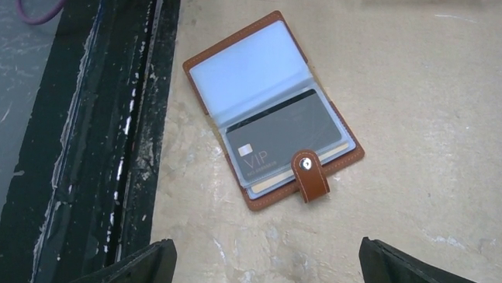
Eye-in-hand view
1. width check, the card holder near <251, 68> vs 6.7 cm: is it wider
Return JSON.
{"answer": true}
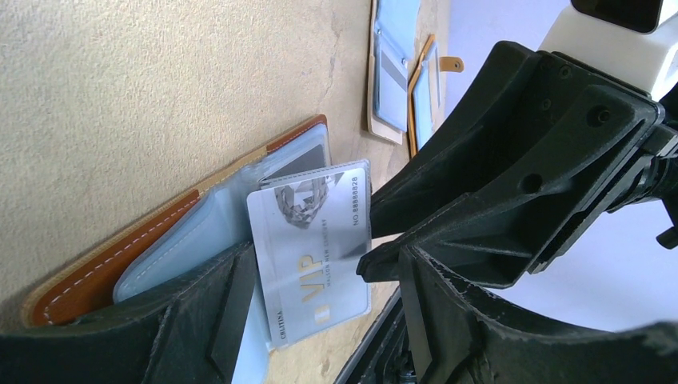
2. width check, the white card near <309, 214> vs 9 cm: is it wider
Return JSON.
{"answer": false}
